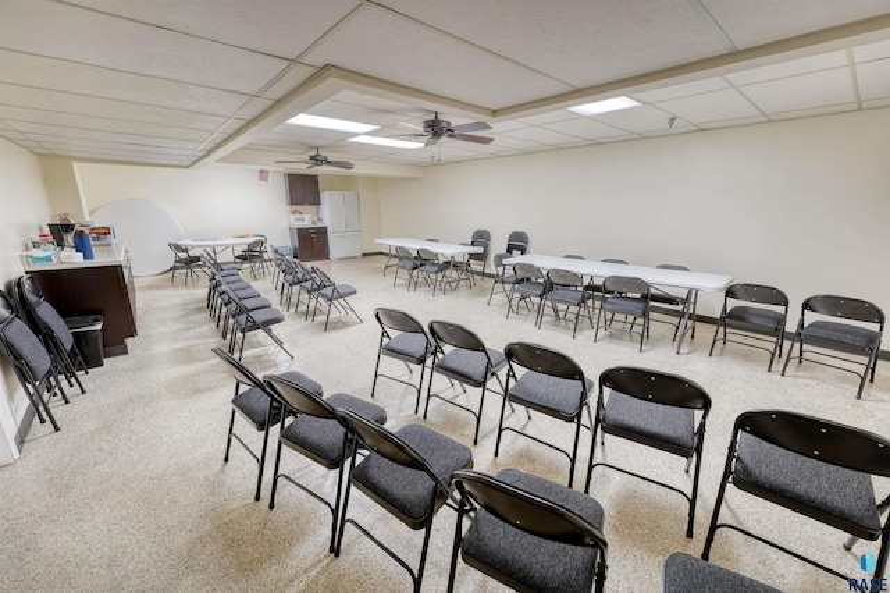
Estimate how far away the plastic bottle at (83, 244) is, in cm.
378.0
